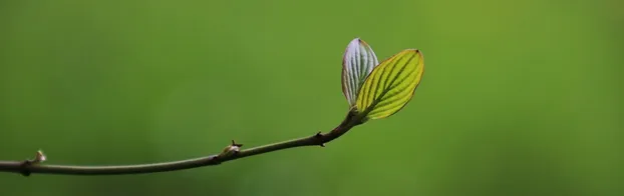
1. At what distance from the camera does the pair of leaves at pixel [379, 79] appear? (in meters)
0.363 m
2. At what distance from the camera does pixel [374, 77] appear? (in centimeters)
36.2 cm
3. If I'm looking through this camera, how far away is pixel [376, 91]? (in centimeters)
36.5 cm
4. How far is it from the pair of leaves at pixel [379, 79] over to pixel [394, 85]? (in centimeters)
0.6 cm
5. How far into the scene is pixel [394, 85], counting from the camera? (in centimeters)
36.4 cm
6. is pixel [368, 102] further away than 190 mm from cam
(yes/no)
Yes
